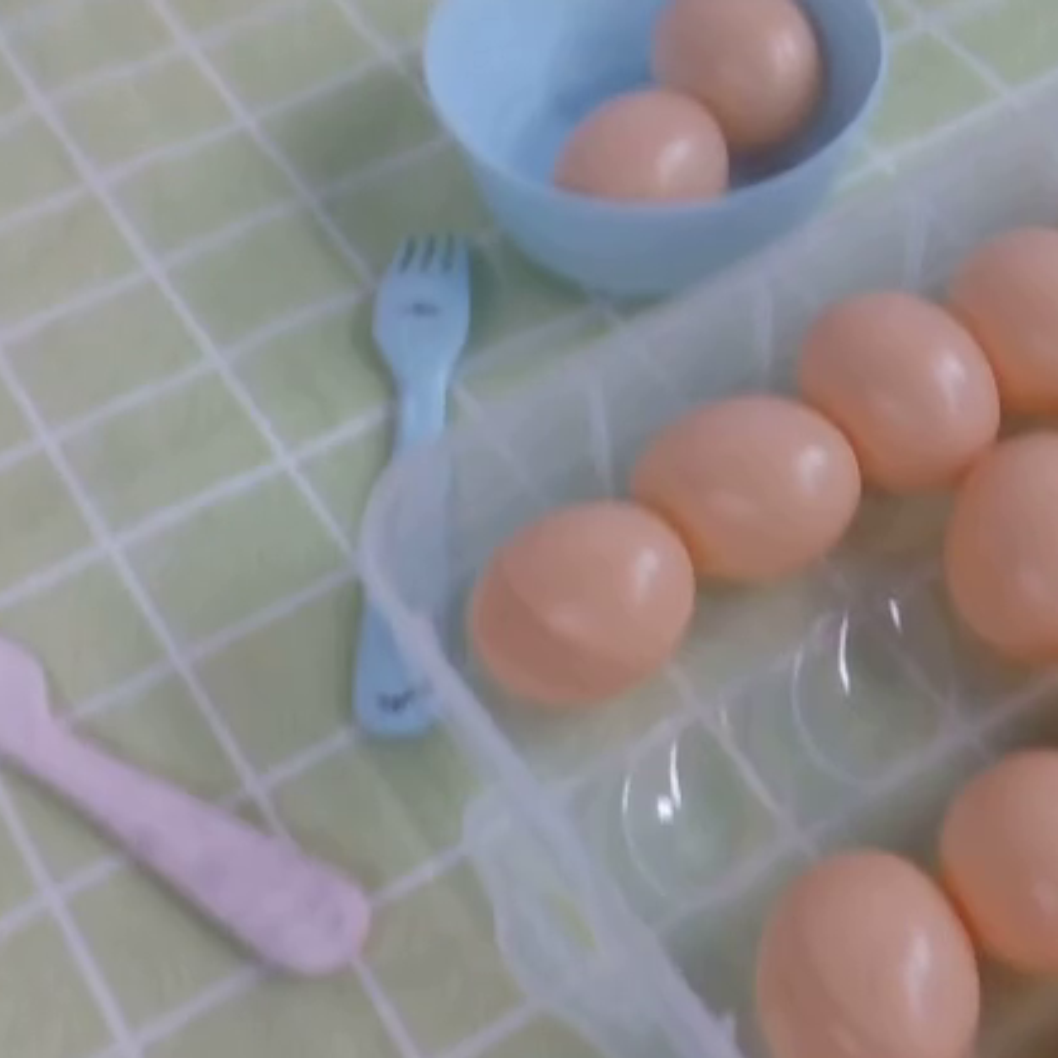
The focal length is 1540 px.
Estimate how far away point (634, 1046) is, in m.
0.319
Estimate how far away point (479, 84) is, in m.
0.428
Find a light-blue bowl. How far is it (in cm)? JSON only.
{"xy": [520, 69], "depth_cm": 44.5}
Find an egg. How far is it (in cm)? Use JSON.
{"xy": [864, 963], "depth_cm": 28.6}
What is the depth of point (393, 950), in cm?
33.0
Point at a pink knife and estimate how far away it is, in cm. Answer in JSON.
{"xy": [279, 899], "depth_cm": 32.8}
